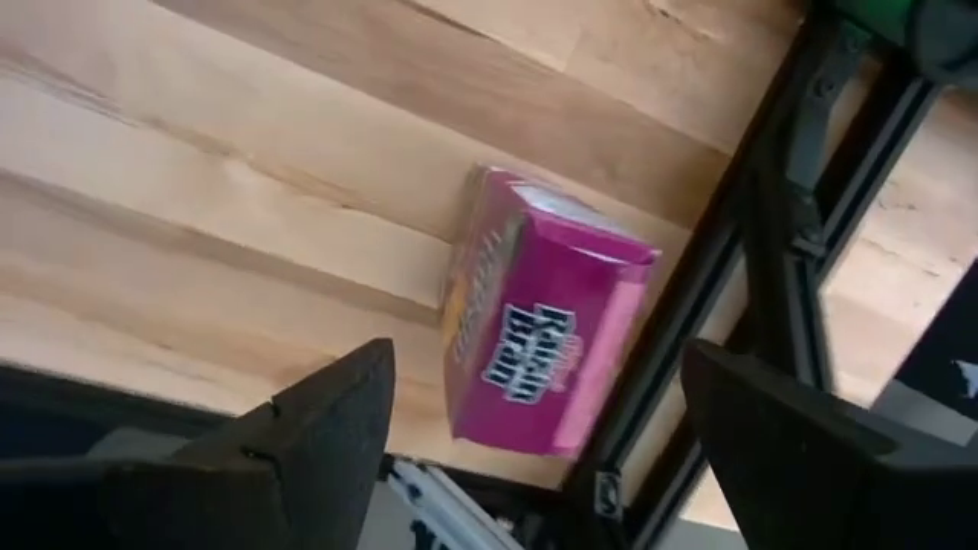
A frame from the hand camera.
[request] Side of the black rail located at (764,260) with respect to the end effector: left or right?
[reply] right
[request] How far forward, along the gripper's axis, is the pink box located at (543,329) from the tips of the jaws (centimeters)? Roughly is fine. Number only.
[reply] 3
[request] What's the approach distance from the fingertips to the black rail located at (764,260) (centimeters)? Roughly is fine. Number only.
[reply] 11
